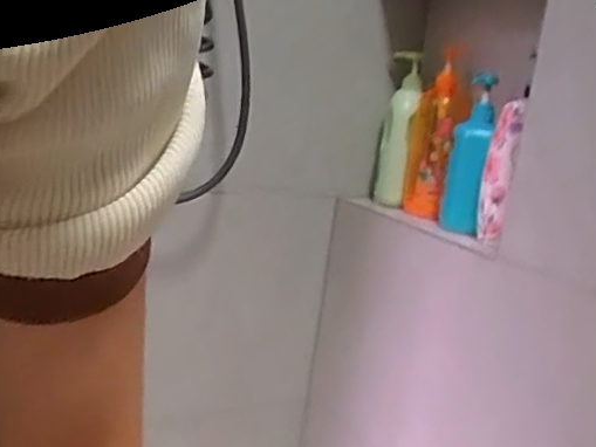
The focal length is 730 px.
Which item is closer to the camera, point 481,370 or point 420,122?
point 481,370

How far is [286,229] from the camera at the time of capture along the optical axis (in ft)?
4.353

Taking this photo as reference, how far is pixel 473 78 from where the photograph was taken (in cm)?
107.0

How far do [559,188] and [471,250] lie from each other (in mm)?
202

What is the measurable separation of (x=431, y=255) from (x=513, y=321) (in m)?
0.187

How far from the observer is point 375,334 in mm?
1177

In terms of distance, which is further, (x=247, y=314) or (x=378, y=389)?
(x=247, y=314)

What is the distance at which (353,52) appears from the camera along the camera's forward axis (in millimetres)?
1234

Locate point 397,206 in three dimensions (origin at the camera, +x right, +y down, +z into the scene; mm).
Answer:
(162, -28, 1176)

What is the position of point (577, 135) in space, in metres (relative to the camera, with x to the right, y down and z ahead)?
(0.321, -0.102, 0.819)

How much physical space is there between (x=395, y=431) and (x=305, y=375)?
0.221 meters

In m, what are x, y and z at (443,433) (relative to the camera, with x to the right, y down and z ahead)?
(0.213, 0.308, 1.057)

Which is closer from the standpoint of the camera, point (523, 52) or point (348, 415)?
point (523, 52)

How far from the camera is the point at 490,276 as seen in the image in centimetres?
99.6

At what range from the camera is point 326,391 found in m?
1.245

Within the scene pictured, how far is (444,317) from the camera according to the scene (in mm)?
1072

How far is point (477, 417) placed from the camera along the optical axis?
39.87 inches

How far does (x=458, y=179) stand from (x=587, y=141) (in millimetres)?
262

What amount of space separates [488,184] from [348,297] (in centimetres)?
34.6

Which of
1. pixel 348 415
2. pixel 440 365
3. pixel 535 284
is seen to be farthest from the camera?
pixel 348 415

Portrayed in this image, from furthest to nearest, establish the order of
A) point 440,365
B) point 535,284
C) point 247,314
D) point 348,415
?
point 247,314 → point 348,415 → point 440,365 → point 535,284

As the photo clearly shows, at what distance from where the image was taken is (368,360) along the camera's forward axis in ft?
3.873

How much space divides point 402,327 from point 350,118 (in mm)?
369
